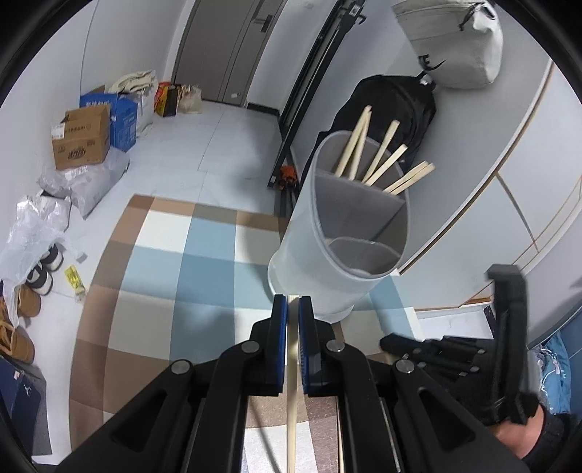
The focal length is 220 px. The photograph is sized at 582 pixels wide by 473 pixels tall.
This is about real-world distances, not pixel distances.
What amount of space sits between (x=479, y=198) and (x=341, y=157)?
345mm

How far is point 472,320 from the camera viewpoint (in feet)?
3.667

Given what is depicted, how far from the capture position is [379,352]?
24.5 cm

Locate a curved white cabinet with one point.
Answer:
[509,181]

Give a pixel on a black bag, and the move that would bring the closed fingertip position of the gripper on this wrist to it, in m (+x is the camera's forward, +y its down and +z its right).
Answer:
(393, 108), offset (0.210, -0.307, 0.201)

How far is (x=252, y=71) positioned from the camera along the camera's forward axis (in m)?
1.683

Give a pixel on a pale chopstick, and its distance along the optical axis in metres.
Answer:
[291, 381], 0.106 metres

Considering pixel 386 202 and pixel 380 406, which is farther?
pixel 386 202

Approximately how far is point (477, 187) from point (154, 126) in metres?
1.715

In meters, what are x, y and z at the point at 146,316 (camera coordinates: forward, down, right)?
(0.175, 0.065, -0.138)

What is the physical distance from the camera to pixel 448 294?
721 millimetres

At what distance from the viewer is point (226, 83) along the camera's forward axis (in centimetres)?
174.4

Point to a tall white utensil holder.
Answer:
(327, 233)

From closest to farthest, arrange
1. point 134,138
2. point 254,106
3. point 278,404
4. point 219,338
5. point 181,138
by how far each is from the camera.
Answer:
1. point 278,404
2. point 219,338
3. point 134,138
4. point 181,138
5. point 254,106

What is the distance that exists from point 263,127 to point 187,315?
187.8 centimetres

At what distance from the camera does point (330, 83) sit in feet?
3.108

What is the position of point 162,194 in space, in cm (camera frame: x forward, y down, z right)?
(83.4, -23.3, -55.3)

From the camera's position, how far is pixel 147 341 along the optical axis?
162 mm

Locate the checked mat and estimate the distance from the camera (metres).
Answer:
(174,262), 0.227 metres

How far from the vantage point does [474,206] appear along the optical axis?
33.3cm

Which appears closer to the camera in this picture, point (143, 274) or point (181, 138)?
point (143, 274)

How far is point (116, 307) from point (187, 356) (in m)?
0.086
